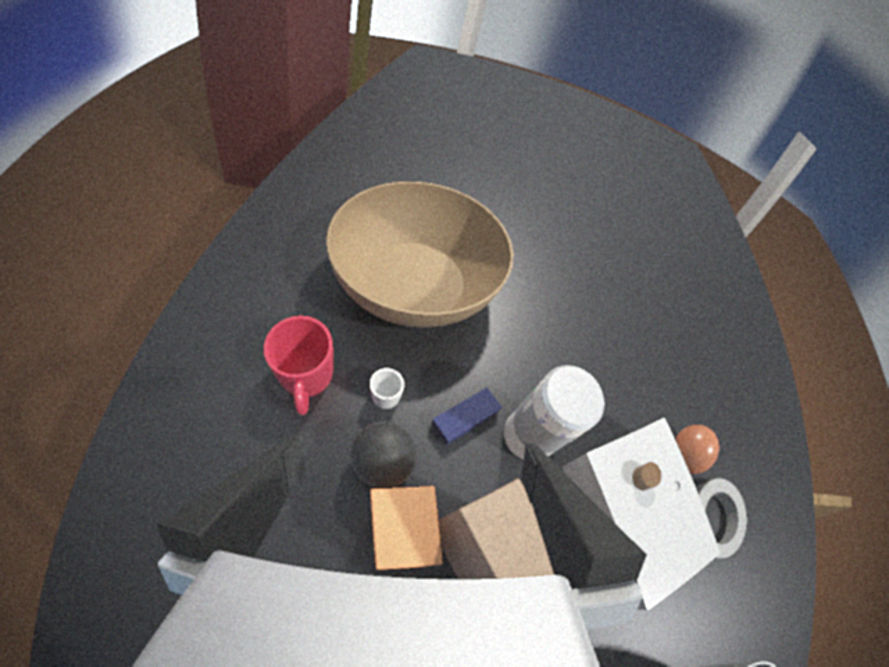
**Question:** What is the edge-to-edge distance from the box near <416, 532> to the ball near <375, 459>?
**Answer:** 1 cm

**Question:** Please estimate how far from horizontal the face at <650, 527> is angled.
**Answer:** 0 deg

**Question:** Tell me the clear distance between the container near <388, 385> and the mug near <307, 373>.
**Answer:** 5 cm

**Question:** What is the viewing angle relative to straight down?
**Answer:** 34 deg

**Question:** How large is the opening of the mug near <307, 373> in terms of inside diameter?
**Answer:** 7 cm

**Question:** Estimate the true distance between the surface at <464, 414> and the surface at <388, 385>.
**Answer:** 9 cm

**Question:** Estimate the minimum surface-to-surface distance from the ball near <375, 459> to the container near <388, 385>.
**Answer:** 3 cm

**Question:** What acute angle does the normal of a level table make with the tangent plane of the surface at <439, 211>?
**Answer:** 28 deg

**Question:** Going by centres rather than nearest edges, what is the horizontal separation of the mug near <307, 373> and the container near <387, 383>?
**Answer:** 10 cm

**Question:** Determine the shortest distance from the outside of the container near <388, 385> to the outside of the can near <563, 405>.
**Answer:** 12 cm

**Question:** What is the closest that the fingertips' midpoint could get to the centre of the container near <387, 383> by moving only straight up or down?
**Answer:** 14 cm

